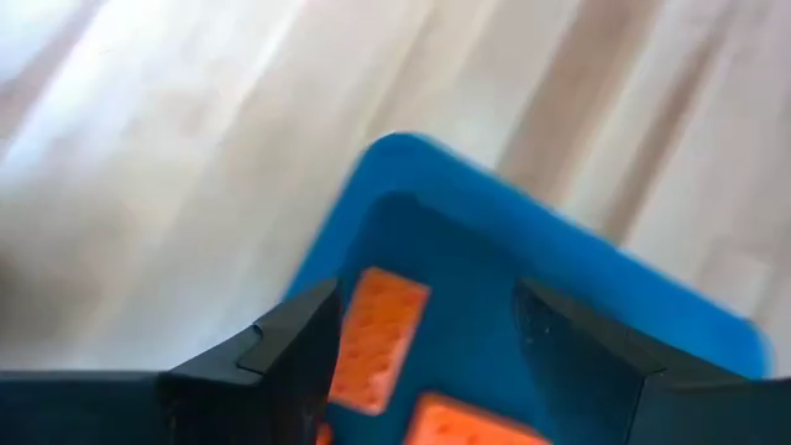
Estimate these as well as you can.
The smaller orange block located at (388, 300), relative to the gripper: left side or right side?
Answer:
To center on the smaller orange block located at (388, 300), the arm must translate left.
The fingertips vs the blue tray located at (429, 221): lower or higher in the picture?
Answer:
The fingertips are lower in the picture.
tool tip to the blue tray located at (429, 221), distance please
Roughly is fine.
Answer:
The blue tray located at (429, 221) is located 11cm from the end effector's fingertips.
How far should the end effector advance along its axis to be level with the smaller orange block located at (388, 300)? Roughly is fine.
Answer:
Measured along the approach axis, the fingertips are short of the smaller orange block located at (388, 300) by 7cm.
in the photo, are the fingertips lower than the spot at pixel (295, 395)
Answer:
No.
